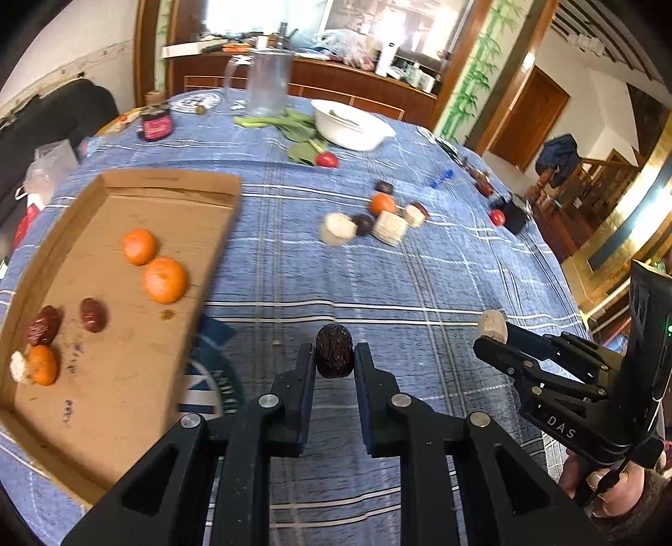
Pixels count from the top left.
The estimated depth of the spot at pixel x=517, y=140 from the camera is 3253 mm.
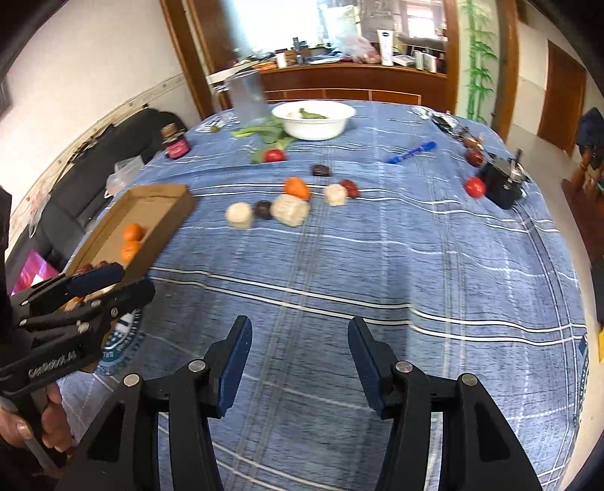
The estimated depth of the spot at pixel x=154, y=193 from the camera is 345 mm.
